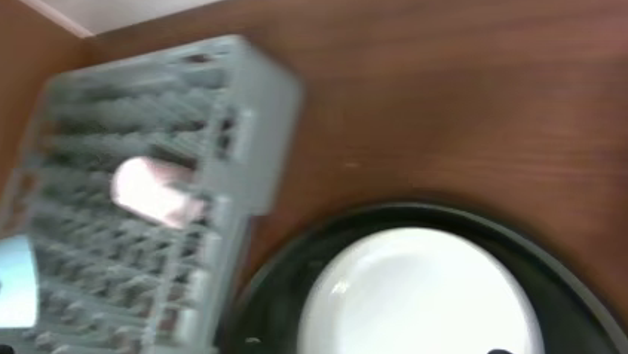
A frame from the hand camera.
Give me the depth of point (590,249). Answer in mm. Estimated at 356 mm.
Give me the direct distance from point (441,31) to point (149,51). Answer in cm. 53.4 cm
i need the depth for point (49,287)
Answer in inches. About 27.9 in.
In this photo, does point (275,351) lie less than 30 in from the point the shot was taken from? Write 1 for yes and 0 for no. 1
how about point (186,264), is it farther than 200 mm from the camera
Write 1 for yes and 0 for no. 1
